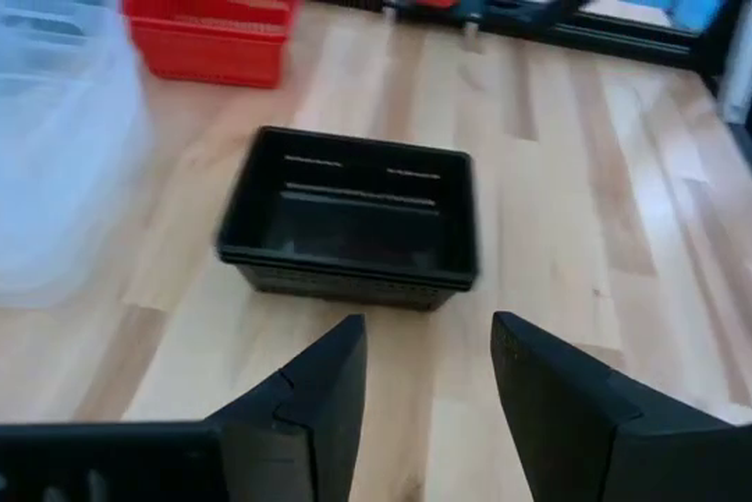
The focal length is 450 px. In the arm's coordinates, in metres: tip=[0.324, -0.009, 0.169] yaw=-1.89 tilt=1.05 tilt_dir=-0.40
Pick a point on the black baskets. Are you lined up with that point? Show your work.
Black baskets: at (348, 216)
Going straight down, the gripper lands at: (362, 500)
Offset right in the image ≈ -0.019 m
Offset up in the image ≈ 0.201 m
Image right, in the arm's axes = (cos(yaw), sin(yaw)) = (cos(-1.89), sin(-1.89)) = (-0.314, -0.949)
Image up, in the arm's axes = (-sin(yaw), cos(yaw)) = (0.949, -0.314)
Move = offset right × image right + offset up × image up = -0.019 × (-0.314, -0.949) + 0.201 × (0.949, -0.314) = (0.197, -0.045) m
Goal = tip + move = (0.324, -0.009) + (0.197, -0.045) = (0.521, -0.054) m
Length of the move = √(0.197² + (-0.045)²) = 0.202 m
Lined up (within 0.02 m)? 0.202 ≥ 0.02, so no
